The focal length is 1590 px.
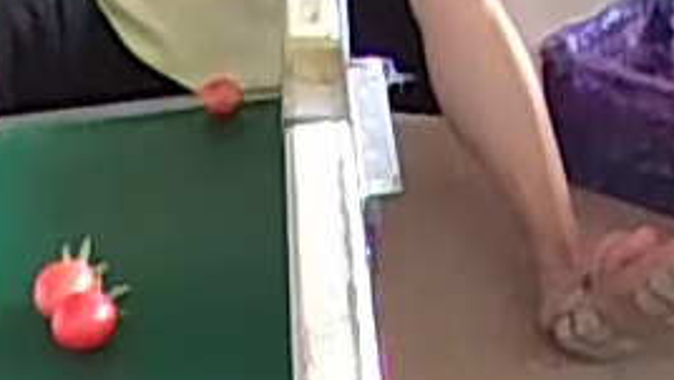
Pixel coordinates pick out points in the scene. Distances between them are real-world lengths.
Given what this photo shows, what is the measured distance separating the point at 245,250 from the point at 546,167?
2.688ft

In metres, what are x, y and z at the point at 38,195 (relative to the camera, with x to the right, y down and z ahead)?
(-0.203, 0.004, 1.114)

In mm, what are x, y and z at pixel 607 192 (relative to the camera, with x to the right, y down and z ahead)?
(302, 2, 1766)

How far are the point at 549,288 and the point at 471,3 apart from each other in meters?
0.31

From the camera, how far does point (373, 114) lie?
3.330 ft

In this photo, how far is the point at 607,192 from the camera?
1766mm

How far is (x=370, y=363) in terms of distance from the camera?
2.145 feet

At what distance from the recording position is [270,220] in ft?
3.78

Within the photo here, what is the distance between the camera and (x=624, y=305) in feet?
4.74

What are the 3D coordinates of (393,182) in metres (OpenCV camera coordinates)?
(0.037, -0.005, 1.036)

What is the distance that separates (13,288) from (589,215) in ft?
2.52

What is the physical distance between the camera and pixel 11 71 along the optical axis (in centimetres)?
205.1

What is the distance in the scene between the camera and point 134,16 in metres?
1.96

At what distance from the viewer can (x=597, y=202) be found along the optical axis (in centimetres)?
179.6

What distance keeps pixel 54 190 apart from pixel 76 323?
33.9cm

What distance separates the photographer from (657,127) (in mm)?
1778
